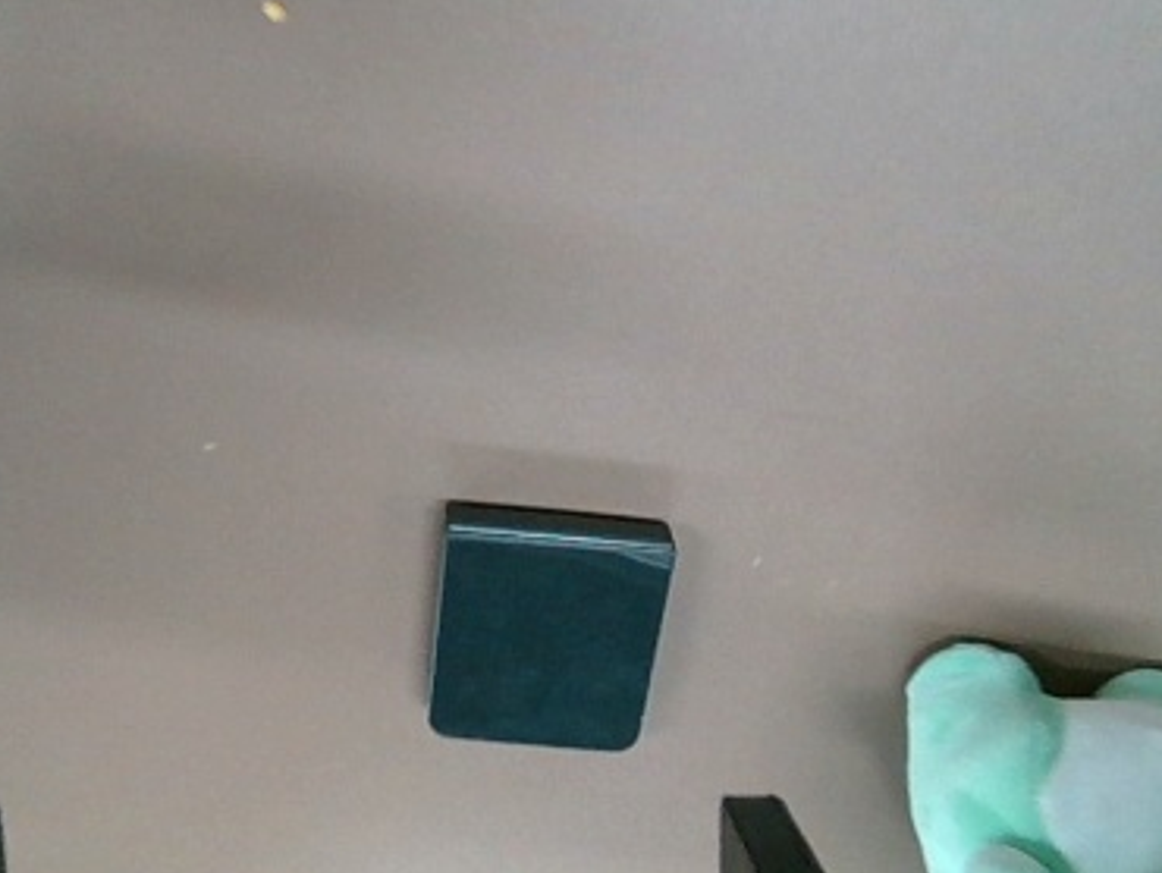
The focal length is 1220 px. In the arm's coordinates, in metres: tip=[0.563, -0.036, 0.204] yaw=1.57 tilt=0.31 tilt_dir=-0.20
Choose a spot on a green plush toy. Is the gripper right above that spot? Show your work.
Green plush toy: pixel (1141, 846)
Spot straight below the gripper: (442, 293)
Offset right in the picture: about 0.180 m
Offset up in the picture: about -0.113 m
Picture right, in the arm's axes = (cos(yaw), sin(yaw)) = (cos(1.57), sin(1.57)) = (0.001, 1.000)
Picture up, in the arm's axes = (-sin(yaw), cos(yaw)) = (-1.000, 0.001)
Move = offset right * picture right + offset up * picture up = 0.180 * (0.001, 1.000) + (-0.113) * (-1.000, 0.001) = (0.113, 0.180) m
Target = tip + move = (0.563, -0.036) + (0.113, 0.180) = (0.676, 0.144) m
Length of the move = sqrt(0.113^2 + 0.180^2) = 0.213 m
Lined up (within 0.02 m)? 0.213 >= 0.02, so no
